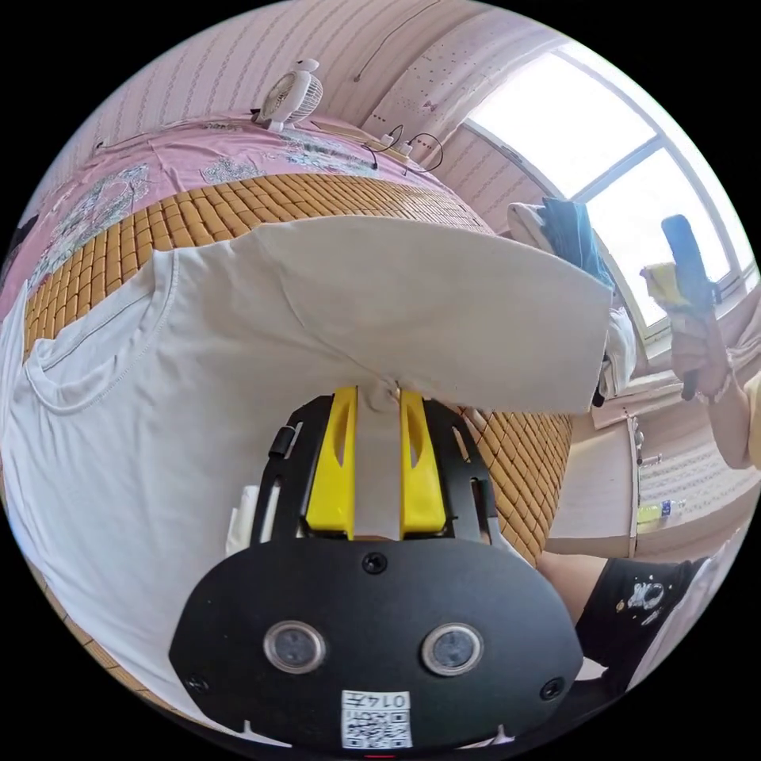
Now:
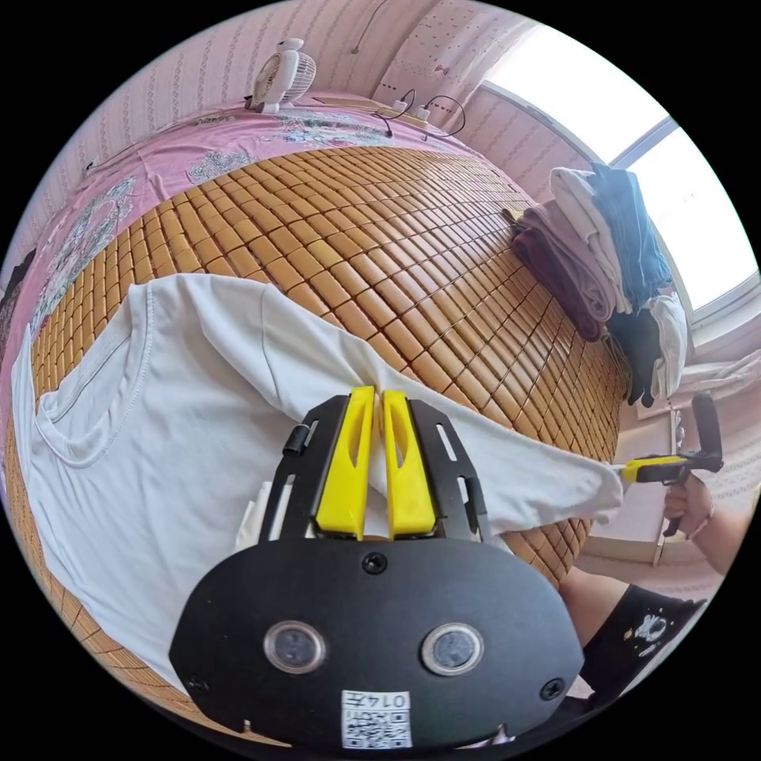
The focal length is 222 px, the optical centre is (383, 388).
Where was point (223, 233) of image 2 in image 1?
[240, 229]
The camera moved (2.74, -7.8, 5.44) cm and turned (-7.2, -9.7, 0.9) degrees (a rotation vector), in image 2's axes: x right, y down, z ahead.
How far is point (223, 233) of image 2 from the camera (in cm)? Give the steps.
Same point in image 1: (240, 229)
Lens distortion: too large to triangulate
Estimated depth ≈ 22.5 cm
